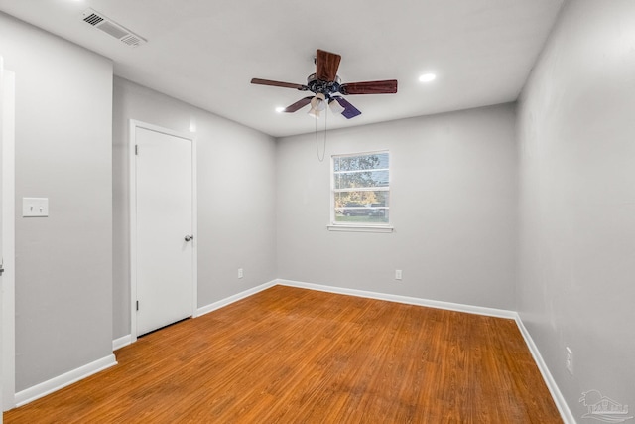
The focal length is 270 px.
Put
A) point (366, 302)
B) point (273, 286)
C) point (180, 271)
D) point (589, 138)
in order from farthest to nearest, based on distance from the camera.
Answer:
1. point (273, 286)
2. point (366, 302)
3. point (180, 271)
4. point (589, 138)

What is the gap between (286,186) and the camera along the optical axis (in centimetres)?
492

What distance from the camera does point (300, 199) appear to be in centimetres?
480

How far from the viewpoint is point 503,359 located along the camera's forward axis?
8.05 ft

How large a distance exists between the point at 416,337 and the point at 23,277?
337 centimetres

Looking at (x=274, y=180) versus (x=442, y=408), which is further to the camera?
(x=274, y=180)

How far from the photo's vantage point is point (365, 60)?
94.0 inches

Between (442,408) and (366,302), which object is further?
(366,302)

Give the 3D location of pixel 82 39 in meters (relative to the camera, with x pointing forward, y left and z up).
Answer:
(2.11, 1.81, 1.33)

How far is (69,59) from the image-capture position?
7.02 feet

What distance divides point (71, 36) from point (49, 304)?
2022mm

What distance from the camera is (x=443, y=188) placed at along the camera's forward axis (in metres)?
3.75

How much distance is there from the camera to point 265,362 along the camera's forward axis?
7.93ft

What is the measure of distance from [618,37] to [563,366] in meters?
1.90

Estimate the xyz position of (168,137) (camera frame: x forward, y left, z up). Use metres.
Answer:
(3.14, 1.72, 0.86)

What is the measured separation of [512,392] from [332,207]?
3159 mm

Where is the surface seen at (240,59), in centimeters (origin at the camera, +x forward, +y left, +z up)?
(238, 67, 133)

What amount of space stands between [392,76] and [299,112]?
4.46 ft

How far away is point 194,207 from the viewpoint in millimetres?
3463

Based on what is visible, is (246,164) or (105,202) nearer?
(105,202)

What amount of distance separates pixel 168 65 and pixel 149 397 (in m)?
2.72

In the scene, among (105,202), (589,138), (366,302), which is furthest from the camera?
(366,302)

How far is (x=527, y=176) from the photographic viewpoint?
2.77m
